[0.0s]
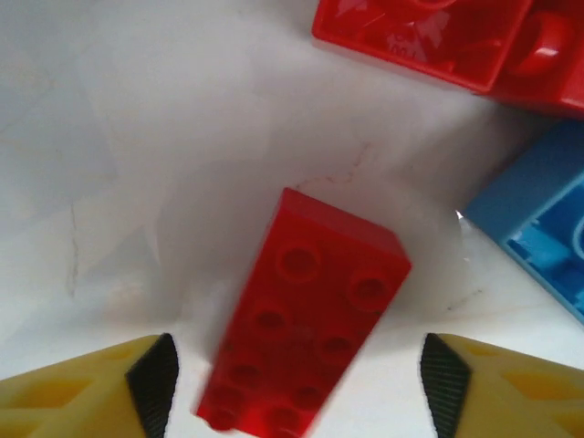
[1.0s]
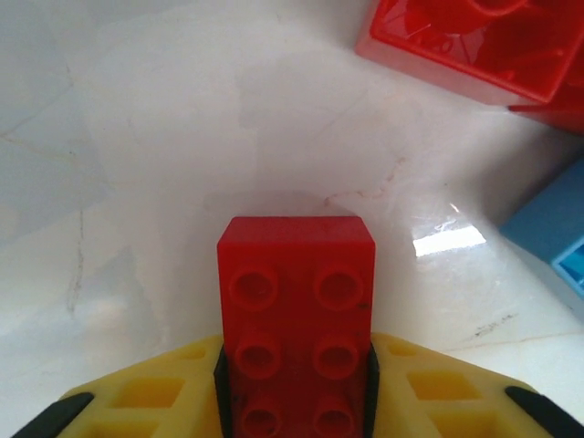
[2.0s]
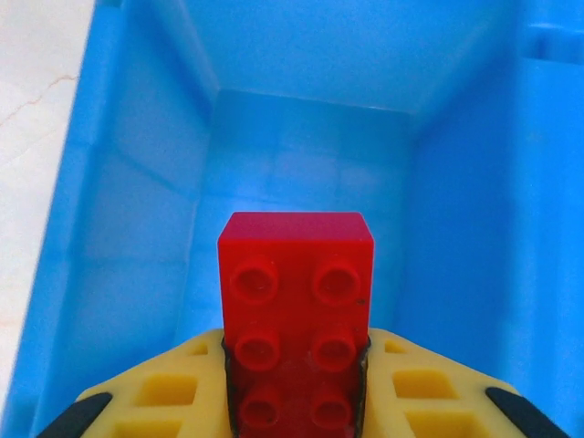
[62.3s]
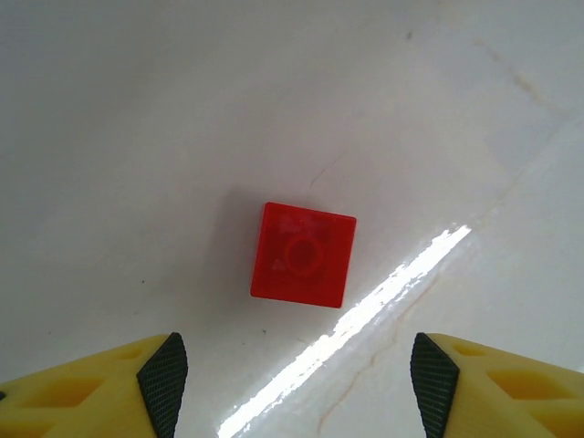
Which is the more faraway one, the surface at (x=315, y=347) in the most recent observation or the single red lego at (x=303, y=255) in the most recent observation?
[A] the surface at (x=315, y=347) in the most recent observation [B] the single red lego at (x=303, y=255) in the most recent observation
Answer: A
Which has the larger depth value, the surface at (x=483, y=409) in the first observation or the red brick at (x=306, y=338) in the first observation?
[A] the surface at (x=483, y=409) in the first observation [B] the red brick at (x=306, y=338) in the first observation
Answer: B
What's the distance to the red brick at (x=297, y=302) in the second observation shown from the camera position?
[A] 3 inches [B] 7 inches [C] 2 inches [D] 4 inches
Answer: A
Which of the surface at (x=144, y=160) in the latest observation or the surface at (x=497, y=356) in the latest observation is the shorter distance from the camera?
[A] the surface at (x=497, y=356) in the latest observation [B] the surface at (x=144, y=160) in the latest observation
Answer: A
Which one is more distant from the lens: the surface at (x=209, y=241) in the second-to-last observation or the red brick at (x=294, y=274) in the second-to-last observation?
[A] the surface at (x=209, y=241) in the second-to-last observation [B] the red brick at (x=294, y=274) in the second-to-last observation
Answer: A
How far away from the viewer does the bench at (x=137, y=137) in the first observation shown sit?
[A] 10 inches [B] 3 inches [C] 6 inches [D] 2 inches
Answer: B
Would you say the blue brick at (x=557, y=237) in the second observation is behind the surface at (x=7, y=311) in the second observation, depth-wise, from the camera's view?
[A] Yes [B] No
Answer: B
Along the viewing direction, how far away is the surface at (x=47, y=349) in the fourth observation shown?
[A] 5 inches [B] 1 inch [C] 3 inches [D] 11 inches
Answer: A
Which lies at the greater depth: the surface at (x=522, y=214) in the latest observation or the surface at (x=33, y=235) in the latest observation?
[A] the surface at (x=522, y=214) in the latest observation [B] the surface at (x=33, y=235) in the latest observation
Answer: A
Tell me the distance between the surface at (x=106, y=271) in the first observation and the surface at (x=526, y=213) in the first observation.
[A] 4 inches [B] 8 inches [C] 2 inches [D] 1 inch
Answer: A
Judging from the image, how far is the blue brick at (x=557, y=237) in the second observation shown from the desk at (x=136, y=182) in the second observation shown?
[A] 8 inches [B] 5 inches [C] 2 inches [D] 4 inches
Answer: D
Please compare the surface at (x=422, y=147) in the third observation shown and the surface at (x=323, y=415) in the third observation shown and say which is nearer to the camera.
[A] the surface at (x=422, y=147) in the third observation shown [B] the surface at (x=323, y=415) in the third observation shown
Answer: B
